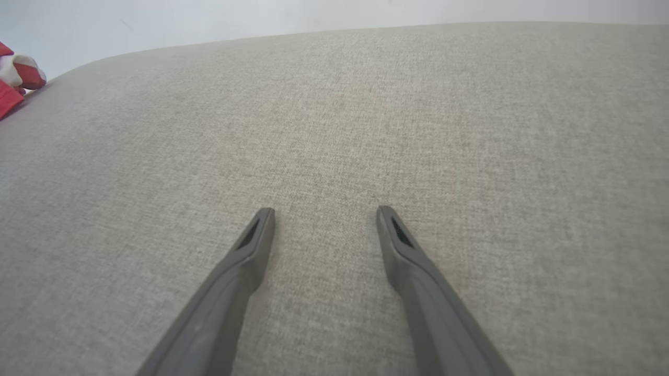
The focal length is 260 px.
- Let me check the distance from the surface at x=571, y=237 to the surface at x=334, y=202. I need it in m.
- about 0.084 metres
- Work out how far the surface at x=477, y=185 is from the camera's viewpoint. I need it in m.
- about 0.100 metres
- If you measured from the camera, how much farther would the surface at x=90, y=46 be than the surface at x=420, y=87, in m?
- about 0.443 metres
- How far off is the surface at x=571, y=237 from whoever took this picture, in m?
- about 0.082 metres
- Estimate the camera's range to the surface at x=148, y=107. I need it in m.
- about 0.191 metres
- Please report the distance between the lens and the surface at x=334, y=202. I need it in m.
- about 0.110 metres
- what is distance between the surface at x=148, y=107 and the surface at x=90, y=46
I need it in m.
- about 0.693 metres
